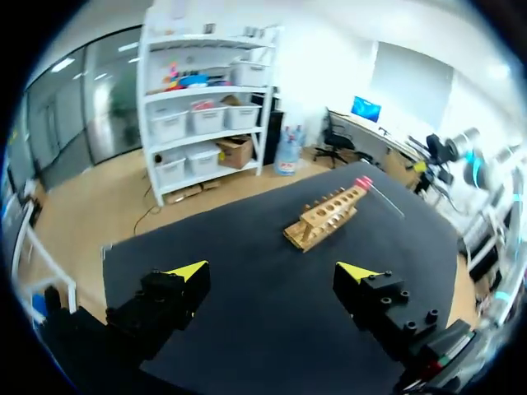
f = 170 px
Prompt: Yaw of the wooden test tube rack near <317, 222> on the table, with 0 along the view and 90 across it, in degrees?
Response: approximately 49°

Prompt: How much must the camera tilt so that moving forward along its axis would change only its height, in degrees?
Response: approximately 52°

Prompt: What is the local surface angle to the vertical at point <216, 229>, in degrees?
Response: approximately 90°

